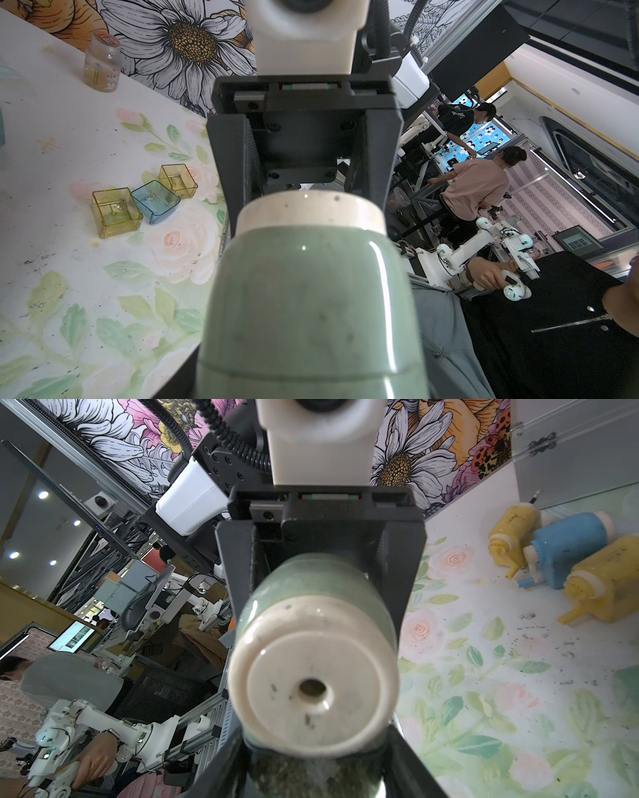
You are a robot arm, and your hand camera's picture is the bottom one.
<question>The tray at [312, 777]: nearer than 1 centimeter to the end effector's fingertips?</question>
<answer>nope</answer>
